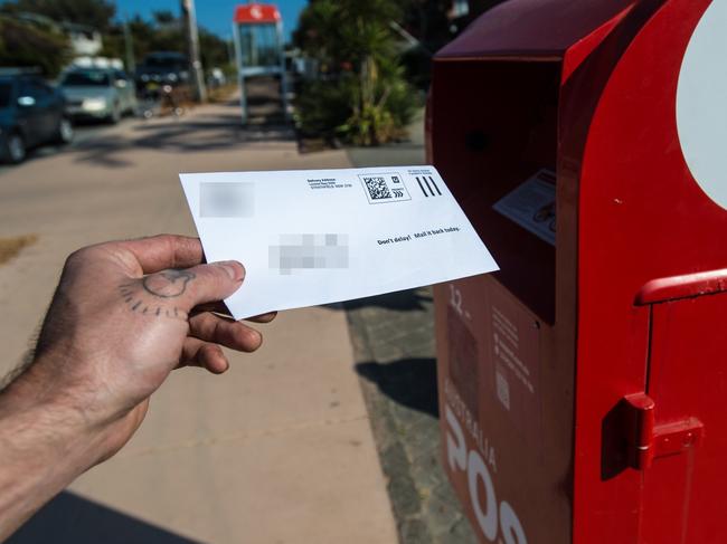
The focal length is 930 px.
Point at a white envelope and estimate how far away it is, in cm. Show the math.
Position in the image: (332, 234)
Edges: (198, 229), (480, 240)
Size in the image = √((480 - 198)² + (240 - 229)²) = 282 px
True size ≈ 21.4 cm
Depth = focal length × true size / size in the image = 930 × 21.4 / 282 = 70.6 cm
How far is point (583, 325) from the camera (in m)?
0.70
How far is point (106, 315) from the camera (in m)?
0.67
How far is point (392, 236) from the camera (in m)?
0.71
